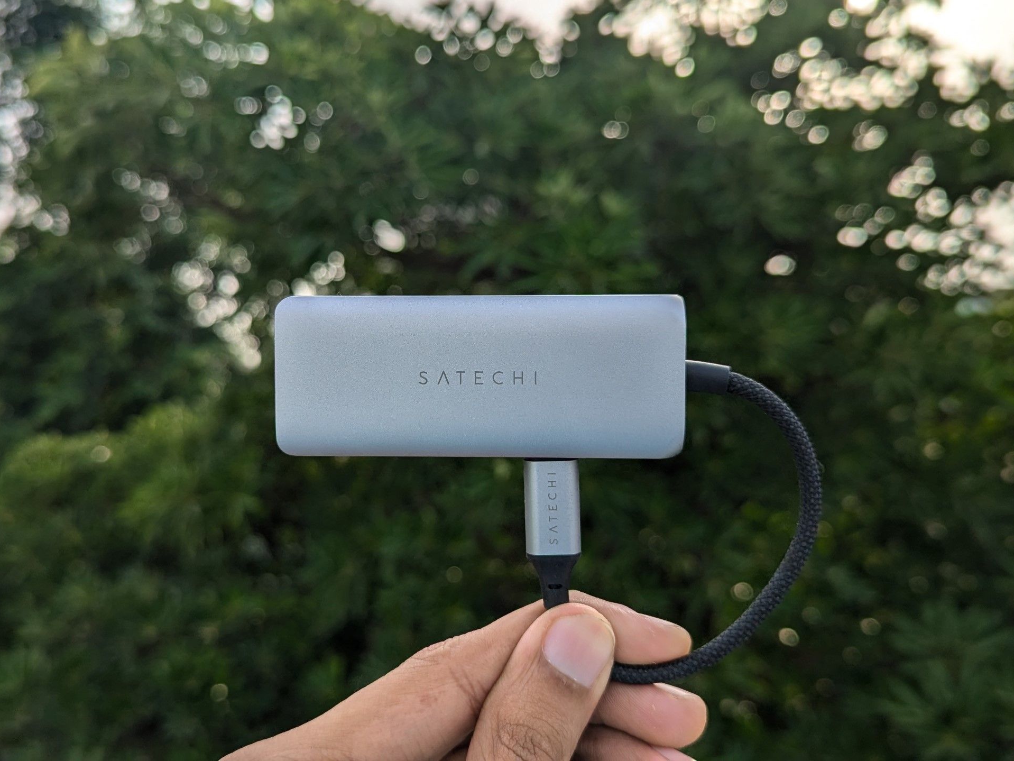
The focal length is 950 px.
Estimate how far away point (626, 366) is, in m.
0.207
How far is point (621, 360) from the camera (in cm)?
20.7
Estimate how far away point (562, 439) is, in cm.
20.8
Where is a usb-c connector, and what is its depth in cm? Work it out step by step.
Location: (553, 524)
Edge pixels: (550, 460), (554, 604)
Size in the image = sqrt((554 - 550)^2 + (604 - 460)^2) = 144 px
True size: about 3.3 cm
Depth = focal length * true size / size in the image = 950 * 3.3 / 144 = 21.8 cm
